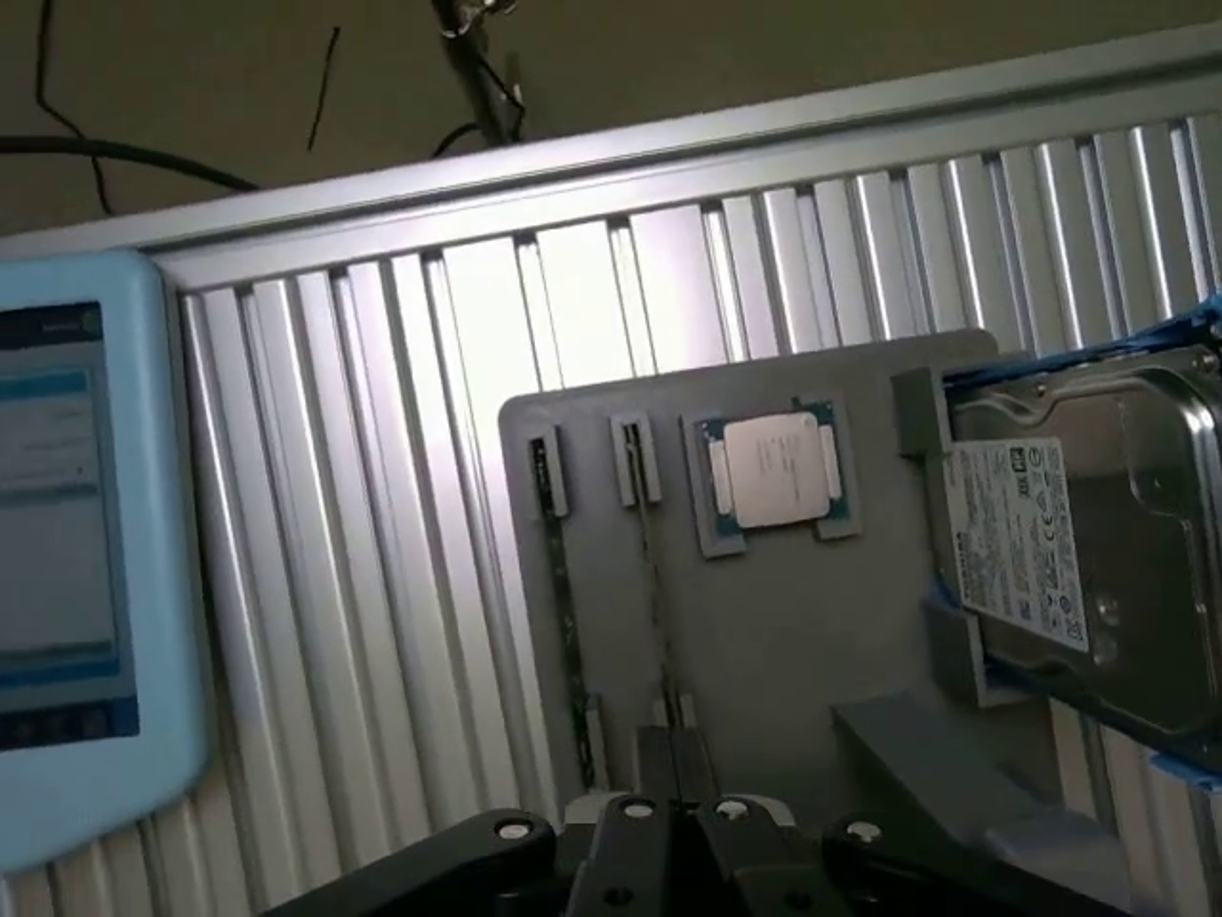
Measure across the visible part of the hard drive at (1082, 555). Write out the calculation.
True size ≈ 10.1 cm
Endpoints: (1082, 363), (1082, 707)
Size in the image = 707 − 363 = 344 px
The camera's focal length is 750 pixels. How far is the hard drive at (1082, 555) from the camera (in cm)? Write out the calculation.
Distance = focal length × true size / size in the image = 750 × 10.1 / 344 = 22.0 cm
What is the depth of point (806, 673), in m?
0.307
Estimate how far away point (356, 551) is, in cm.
31.5
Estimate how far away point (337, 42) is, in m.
1.211
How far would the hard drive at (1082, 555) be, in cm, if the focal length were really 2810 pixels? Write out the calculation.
Distance = focal length × true size / size in the image = 2810 × 10.1 / 344 = 82.5 cm
